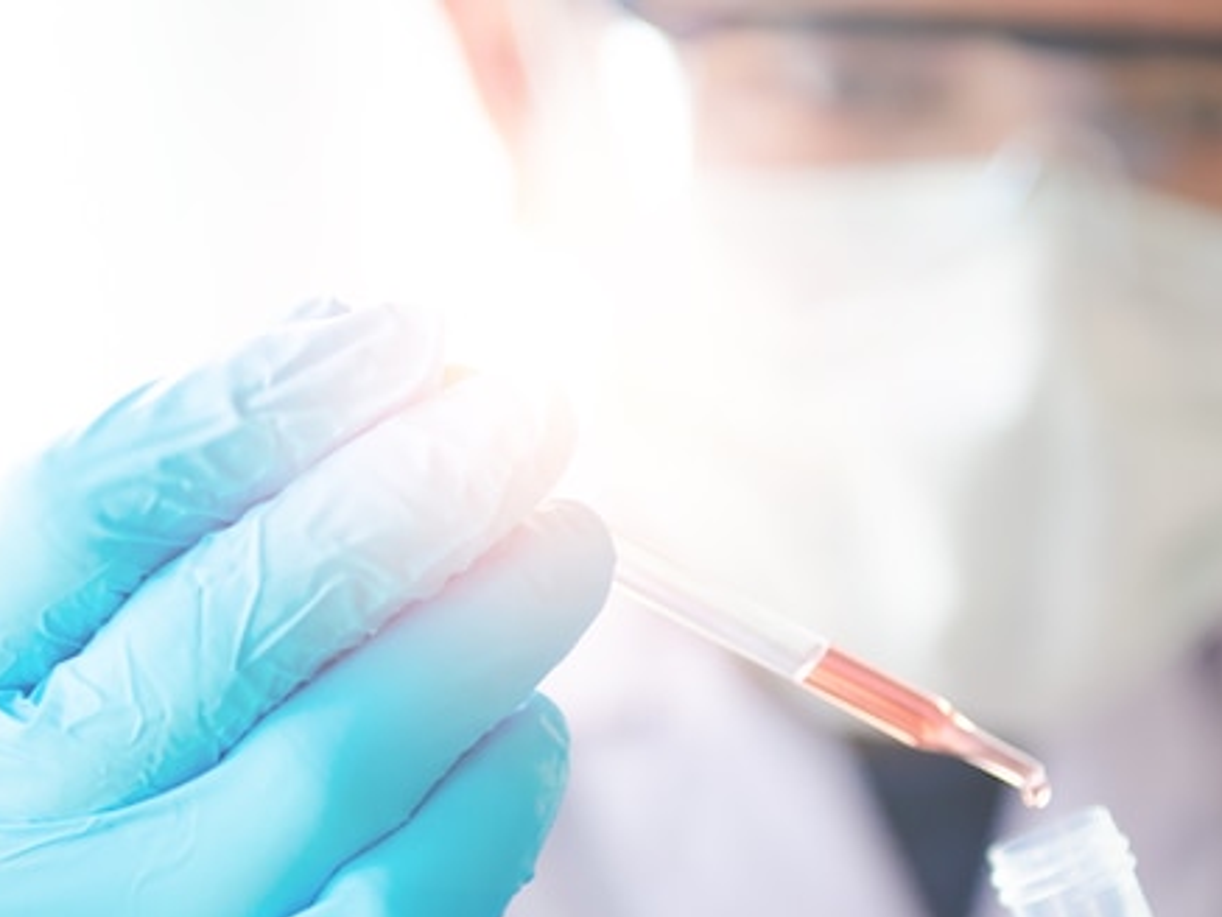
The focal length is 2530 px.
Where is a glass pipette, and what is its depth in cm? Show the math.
Pixel: (823, 669)
Edges: (616, 563), (1047, 786)
Size in the image = sqrt((1047 - 616)**2 + (786 - 563)**2) = 485 px
Physical size ~ 6.7 cm
Distance = focal length * physical size / size in the image = 2530 * 6.7 / 485 = 35.0 cm
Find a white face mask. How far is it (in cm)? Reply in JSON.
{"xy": [982, 417], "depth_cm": 51.0}
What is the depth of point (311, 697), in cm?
35.2
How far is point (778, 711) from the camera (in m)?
0.553
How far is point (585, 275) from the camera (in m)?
0.541
